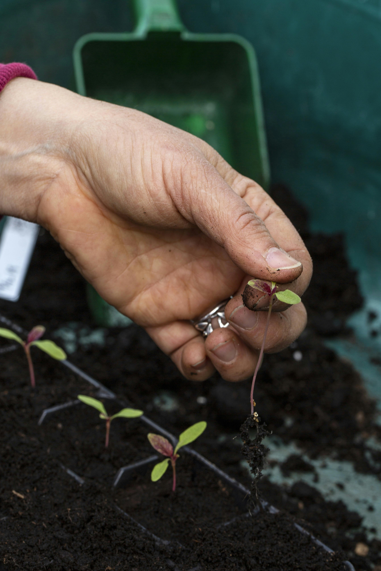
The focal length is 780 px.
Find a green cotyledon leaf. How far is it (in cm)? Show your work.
Pixel: (51, 349)
Opposite edges: (32, 341), (65, 357)
Span in pixels = sqrt((65 - 32)^2 + (357 - 341)^2) = 37 px
Actual span: about 1.5 cm
Depth = focal length * actual span / span in pixels = 780 * 1.5 / 37 = 31.6 cm
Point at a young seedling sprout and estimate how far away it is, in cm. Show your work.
Pixel: (281, 298)
Opposite edges: (252, 414), (275, 282)
Span in pixels = sqrt((275 - 252)^2 + (414 - 282)^2) = 134 px
Actual span: about 4.3 cm
Depth = focal length * actual span / span in pixels = 780 * 4.3 / 134 = 25.0 cm
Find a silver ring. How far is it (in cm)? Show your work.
Pixel: (209, 317)
Opposite edges: (197, 330), (231, 298)
Span in pixels = sqrt((231 - 197)^2 + (330 - 298)^2) = 47 px
Actual span: about 1.8 cm
Depth = focal length * actual span / span in pixels = 780 * 1.8 / 47 = 29.9 cm
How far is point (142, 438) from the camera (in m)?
0.322
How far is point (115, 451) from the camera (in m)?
0.309
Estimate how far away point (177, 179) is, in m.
0.277
